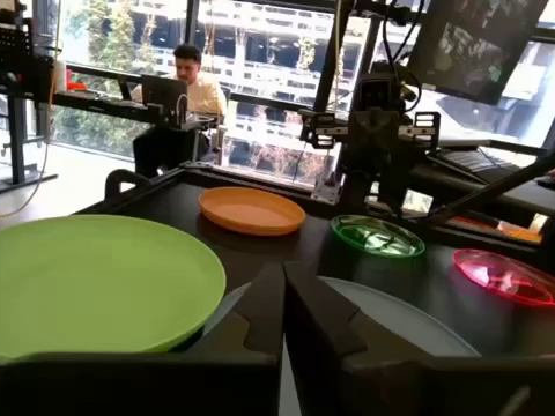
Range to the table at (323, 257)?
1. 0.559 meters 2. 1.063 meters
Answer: 1. 0.559 meters
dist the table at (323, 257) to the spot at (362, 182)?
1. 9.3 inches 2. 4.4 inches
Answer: 1. 9.3 inches
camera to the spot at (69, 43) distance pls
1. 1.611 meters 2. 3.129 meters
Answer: 2. 3.129 meters
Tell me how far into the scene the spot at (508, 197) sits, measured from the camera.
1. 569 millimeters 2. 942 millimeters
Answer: 2. 942 millimeters
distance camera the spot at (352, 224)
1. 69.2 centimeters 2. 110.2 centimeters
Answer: 1. 69.2 centimeters
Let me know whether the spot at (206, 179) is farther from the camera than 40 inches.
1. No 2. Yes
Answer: 1. No
